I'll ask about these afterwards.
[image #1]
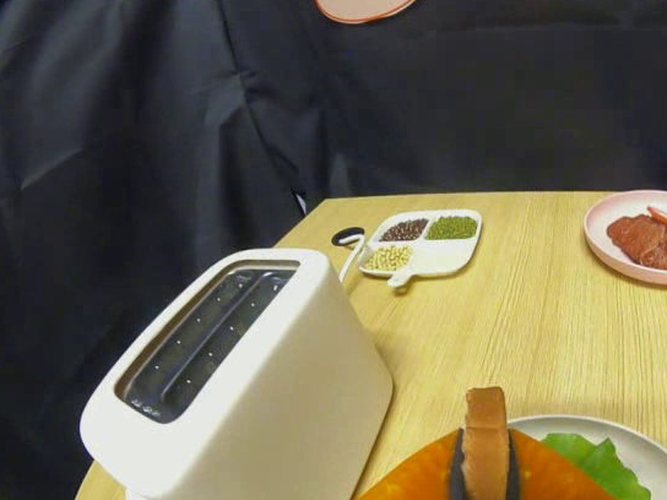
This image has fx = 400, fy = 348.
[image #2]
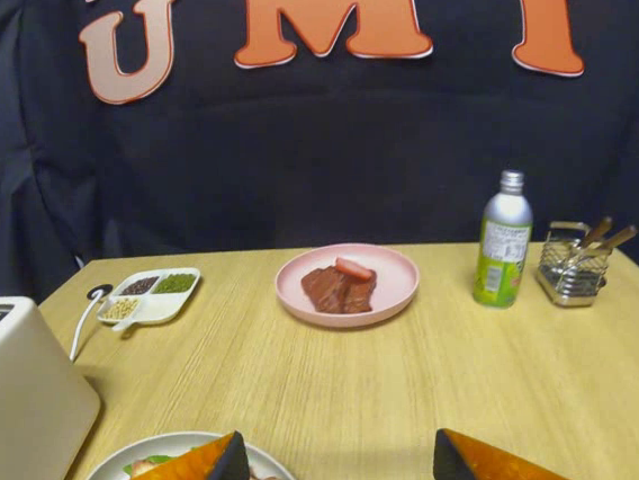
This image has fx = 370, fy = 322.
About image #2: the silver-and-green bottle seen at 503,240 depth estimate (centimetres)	39.8
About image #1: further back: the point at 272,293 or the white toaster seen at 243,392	point at 272,293
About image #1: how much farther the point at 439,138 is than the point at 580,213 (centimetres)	27.2
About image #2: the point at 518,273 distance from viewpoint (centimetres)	41.5
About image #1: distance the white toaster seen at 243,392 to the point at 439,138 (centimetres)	71.9
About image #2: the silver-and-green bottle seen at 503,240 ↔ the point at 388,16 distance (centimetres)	49.5
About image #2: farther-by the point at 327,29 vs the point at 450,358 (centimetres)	20.9
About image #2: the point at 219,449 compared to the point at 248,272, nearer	point at 219,449
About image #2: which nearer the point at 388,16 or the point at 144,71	point at 388,16
